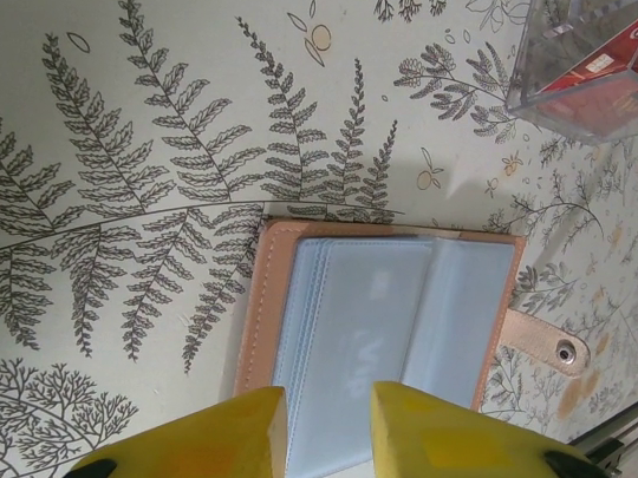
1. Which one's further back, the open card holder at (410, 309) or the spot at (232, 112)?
open card holder at (410, 309)
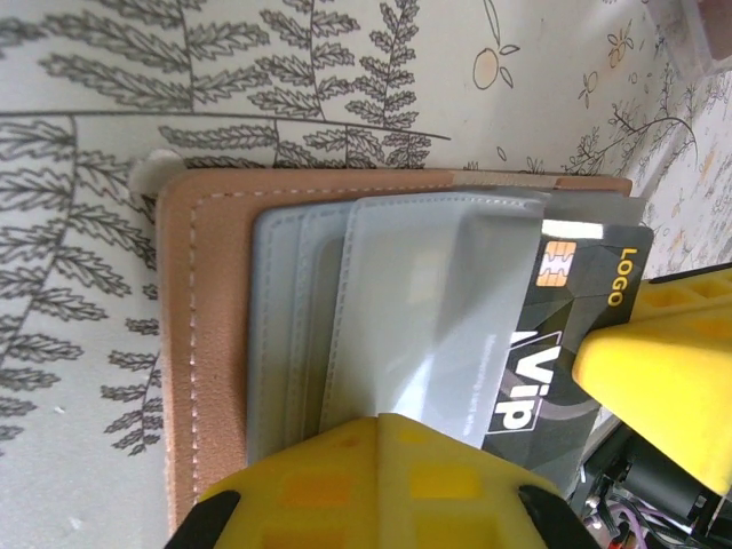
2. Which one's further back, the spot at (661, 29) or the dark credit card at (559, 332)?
spot at (661, 29)
